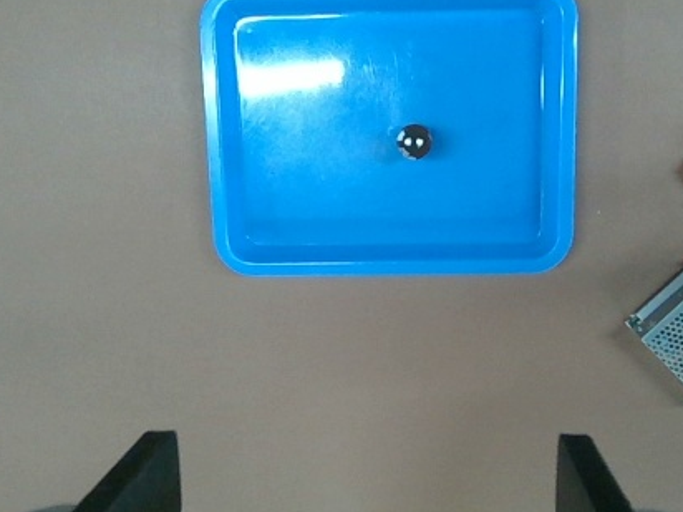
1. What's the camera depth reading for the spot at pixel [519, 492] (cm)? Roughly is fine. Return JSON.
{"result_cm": 66}
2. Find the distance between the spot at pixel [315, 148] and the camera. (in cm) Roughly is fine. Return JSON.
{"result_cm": 61}
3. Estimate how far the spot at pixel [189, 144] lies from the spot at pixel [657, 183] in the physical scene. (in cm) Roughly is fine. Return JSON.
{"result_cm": 45}
